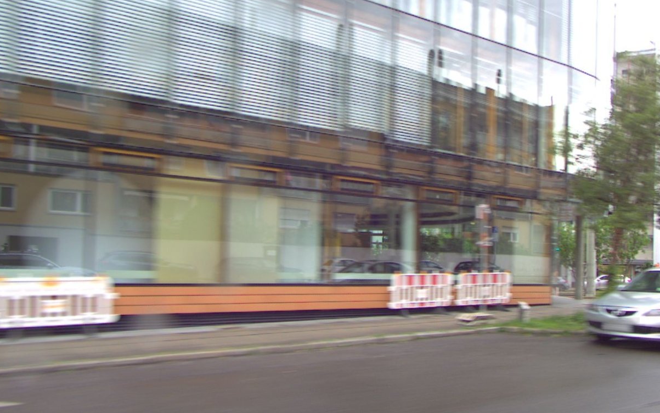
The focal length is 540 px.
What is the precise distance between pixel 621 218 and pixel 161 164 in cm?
955

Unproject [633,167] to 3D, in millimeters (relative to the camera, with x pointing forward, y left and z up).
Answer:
(12459, -6741, 801)

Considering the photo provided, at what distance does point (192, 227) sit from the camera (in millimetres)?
11279

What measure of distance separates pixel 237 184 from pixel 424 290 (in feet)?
18.5

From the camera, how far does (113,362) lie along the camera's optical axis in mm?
8090

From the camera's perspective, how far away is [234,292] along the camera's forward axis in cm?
1140

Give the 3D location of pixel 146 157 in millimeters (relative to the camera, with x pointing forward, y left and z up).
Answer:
(10537, 3596, 909)

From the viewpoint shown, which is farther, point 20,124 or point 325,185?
point 325,185

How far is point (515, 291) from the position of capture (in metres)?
16.3

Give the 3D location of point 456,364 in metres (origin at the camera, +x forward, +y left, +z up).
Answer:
(8.49, -2.01, -2.41)

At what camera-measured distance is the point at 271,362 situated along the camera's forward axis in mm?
8916

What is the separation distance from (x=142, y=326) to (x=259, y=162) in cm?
412

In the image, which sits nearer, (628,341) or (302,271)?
(628,341)

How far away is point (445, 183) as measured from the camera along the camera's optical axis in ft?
48.2

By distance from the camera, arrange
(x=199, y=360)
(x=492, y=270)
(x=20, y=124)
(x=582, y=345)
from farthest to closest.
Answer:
(x=492, y=270) → (x=582, y=345) → (x=20, y=124) → (x=199, y=360)

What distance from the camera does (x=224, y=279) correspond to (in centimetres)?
1158

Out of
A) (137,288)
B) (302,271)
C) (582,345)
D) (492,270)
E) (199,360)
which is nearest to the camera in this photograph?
(199,360)

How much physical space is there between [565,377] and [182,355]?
590 cm

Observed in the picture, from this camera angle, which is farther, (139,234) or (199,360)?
(139,234)

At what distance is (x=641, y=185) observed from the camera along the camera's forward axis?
1151 centimetres

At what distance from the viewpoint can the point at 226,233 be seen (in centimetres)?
1157

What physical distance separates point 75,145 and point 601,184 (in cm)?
1089

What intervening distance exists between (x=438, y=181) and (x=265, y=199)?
5.14 metres
